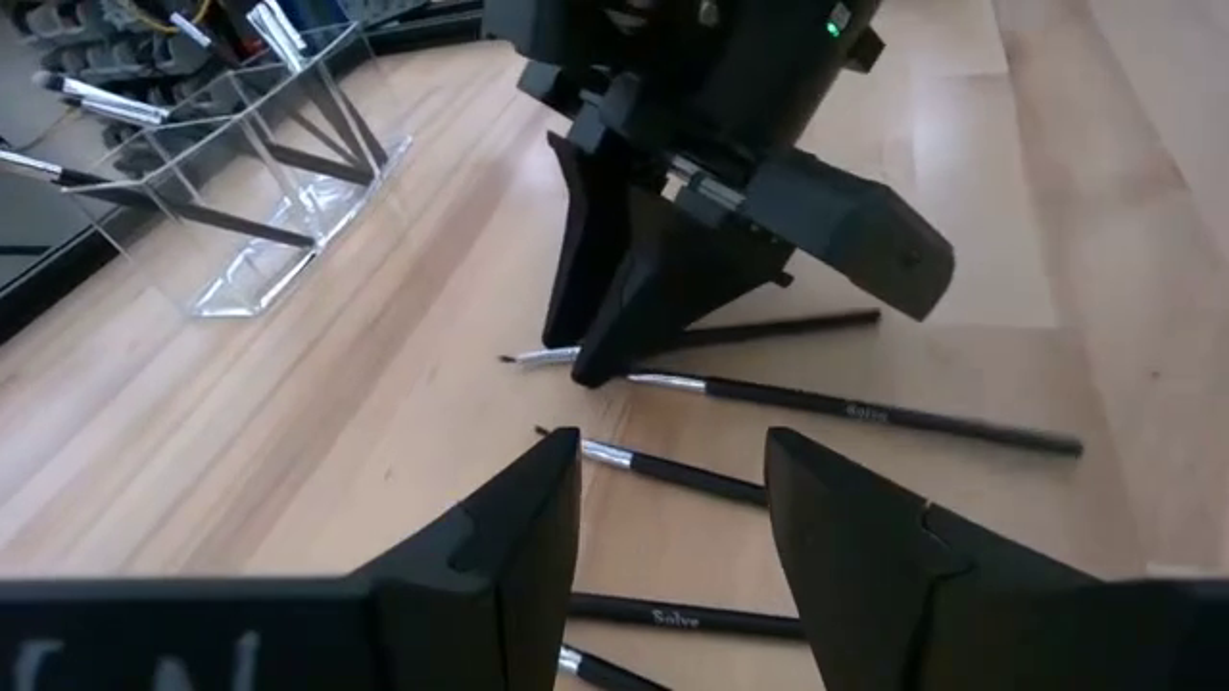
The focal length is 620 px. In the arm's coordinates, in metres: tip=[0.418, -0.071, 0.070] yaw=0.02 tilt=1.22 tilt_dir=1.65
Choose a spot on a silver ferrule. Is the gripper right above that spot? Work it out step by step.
Silver ferrule: pixel (663, 381)
Where the gripper would land: (711, 648)
Error right in the picture ≈ -0.006 m
Error up in the picture ≈ 0.092 m
Picture right, in the arm's axes = (cos(yaw), sin(yaw)) = (cos(0.02), sin(0.02)) = (1.000, 0.020)
Picture up, in the arm's axes = (-sin(yaw), cos(yaw)) = (-0.020, 1.000)
Move = error right × picture right + error up × picture up = -0.006 × (1.000, 0.020) + 0.092 × (-0.020, 1.000) = (-0.008, 0.092) m
New position = tip + move = (0.418, -0.071) + (-0.008, 0.092) = (0.410, 0.021) m
Distance to move = √((-0.008)² + 0.092²) = 0.092 m
Lined up (within 0.02 m)? 0.092 ≥ 0.02, so no
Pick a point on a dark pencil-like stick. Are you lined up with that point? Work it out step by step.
Dark pencil-like stick: pixel (625, 459)
Where the gripper would land: (711, 648)
Error right in the picture ≈ -0.021 m
Error up in the picture ≈ 0.059 m
Picture right, in the arm's axes = (cos(yaw), sin(yaw)) = (cos(0.02), sin(0.02)) = (1.000, 0.020)
Picture up, in the arm's axes = (-sin(yaw), cos(yaw)) = (-0.020, 1.000)
Move = error right × picture right + error up × picture up = -0.021 × (1.000, 0.020) + 0.059 × (-0.020, 1.000) = (-0.022, 0.059) m
New position = tip + move = (0.418, -0.071) + (-0.022, 0.059) = (0.396, -0.012) m
Distance to move = √((-0.022)² + 0.059²) = 0.063 m
Lined up (within 0.02 m)? 0.063 ≥ 0.02, so no
